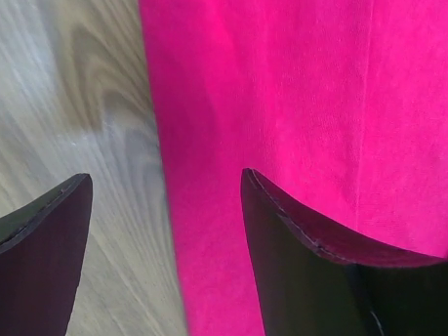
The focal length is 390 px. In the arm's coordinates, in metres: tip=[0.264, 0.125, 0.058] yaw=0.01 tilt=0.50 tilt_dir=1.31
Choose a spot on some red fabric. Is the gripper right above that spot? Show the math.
Red fabric: pixel (316, 21)
Where the gripper would land: (158, 147)
Error right in the picture ~ 0.067 m
Error up in the picture ~ 0.053 m
Picture right, in the arm's axes = (cos(yaw), sin(yaw)) = (cos(0.01), sin(0.01)) = (1.000, 0.010)
Picture up, in the arm's axes = (-sin(yaw), cos(yaw)) = (-0.010, 1.000)
Move = error right * picture right + error up * picture up = 0.067 * (1.000, 0.010) + 0.053 * (-0.010, 1.000) = (0.066, 0.054) m
New position = tip + move = (0.264, 0.125) + (0.066, 0.054) = (0.330, 0.179) m
Length of the move = sqrt(0.066**2 + 0.054**2) = 0.085 m
Lined up (within 0.02 m)? 0.085 >= 0.02, so no
